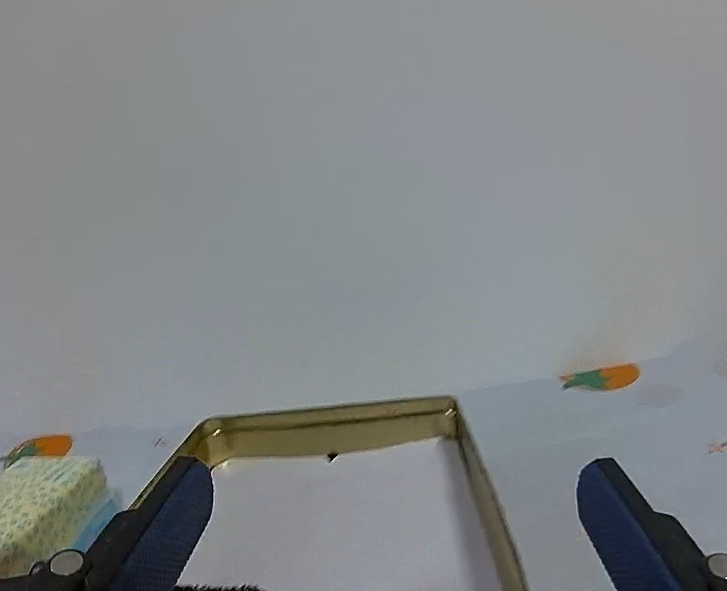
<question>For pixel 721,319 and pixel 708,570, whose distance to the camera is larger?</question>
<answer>pixel 721,319</answer>
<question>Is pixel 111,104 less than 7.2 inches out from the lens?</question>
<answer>no</answer>
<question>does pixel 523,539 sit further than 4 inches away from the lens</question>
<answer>yes</answer>
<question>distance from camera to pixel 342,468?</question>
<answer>13.1 inches</answer>
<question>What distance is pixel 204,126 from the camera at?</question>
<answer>16.3 inches</answer>
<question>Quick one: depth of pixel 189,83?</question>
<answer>15.9 inches</answer>
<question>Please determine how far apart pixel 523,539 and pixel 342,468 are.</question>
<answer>5.6 inches</answer>
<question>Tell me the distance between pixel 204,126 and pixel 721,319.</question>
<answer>23.7 inches</answer>
